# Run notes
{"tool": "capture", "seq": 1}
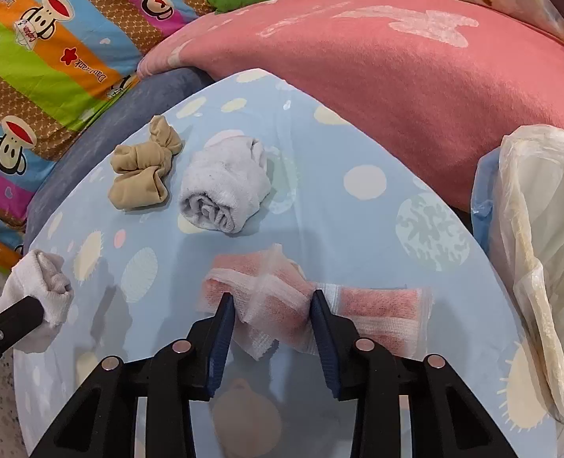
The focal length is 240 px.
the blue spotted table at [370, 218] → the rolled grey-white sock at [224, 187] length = 8.6 centimetres
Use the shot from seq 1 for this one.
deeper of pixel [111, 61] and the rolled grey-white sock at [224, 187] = pixel [111, 61]
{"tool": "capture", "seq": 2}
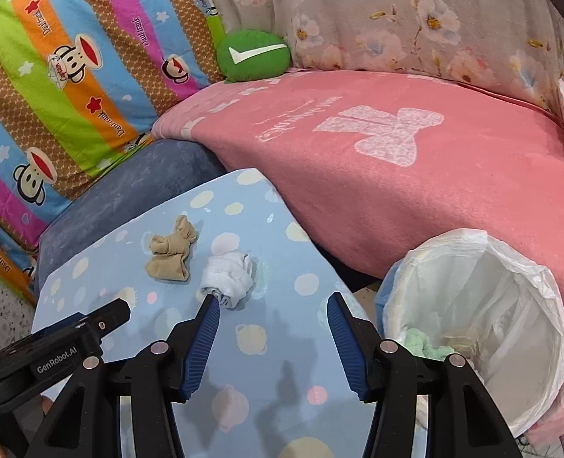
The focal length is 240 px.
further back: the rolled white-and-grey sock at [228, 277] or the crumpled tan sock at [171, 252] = the crumpled tan sock
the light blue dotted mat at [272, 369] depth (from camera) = 21.4 centimetres
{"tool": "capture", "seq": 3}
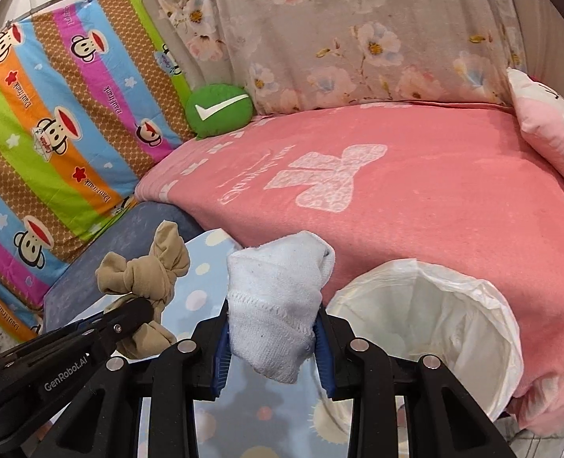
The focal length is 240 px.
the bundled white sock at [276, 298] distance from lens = 9.3 centimetres
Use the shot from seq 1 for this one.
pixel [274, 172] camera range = 18.1 centimetres
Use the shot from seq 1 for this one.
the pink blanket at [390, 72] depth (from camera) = 22.3 centimetres
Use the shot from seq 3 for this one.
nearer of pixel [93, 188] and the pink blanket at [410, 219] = the pink blanket at [410, 219]
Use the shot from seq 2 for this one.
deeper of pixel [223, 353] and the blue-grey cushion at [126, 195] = the blue-grey cushion at [126, 195]
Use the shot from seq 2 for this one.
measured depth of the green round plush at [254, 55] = 93.9 centimetres
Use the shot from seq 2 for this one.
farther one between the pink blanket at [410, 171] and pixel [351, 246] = pixel [351, 246]
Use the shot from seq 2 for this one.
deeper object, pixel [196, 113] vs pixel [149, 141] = pixel [149, 141]
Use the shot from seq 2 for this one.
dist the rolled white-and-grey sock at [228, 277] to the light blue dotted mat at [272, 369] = 11.0 centimetres
